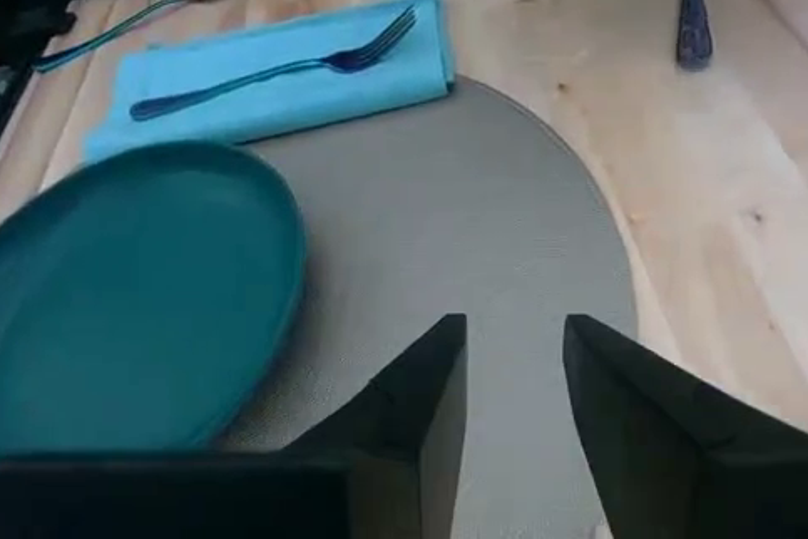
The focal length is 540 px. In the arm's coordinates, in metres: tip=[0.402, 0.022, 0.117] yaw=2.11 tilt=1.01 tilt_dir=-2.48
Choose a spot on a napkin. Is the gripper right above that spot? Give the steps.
Napkin: at (310, 97)
Spot straight below the gripper: (547, 476)
Gap right in the image ≈ -0.125 m
Gap up in the image ≈ 0.221 m
Image right, in the arm's axes = (cos(yaw), sin(yaw)) = (cos(2.11), sin(2.11)) = (-0.513, 0.858)
Image up, in the arm's axes = (-sin(yaw), cos(yaw)) = (-0.858, -0.513)
Move = gap right × image right + gap up × image up = -0.125 × (-0.513, 0.858) + 0.221 × (-0.858, -0.513) = (-0.125, -0.221) m
New position = tip + move = (0.402, 0.022) + (-0.125, -0.221) = (0.277, -0.199) m
Distance to move = √((-0.125)² + (-0.221)²) = 0.254 m
Lined up (within 0.02 m)? 0.254 ≥ 0.02, so no
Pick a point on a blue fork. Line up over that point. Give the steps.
Blue fork: at (350, 61)
Spot straight below the gripper: (547, 476)
Gap right in the image ≈ -0.104 m
Gap up in the image ≈ 0.253 m
Image right, in the arm's axes = (cos(yaw), sin(yaw)) = (cos(2.11), sin(2.11)) = (-0.513, 0.858)
Image up, in the arm's axes = (-sin(yaw), cos(yaw)) = (-0.858, -0.513)
Move = gap right × image right + gap up × image up = -0.104 × (-0.513, 0.858) + 0.253 × (-0.858, -0.513) = (-0.164, -0.219) m
New position = tip + move = (0.402, 0.022) + (-0.164, -0.219) = (0.238, -0.197) m
Distance to move = √((-0.164)² + (-0.219)²) = 0.274 m
Lined up to begin with (within 0.02 m)? 0.274 ≥ 0.02, so no
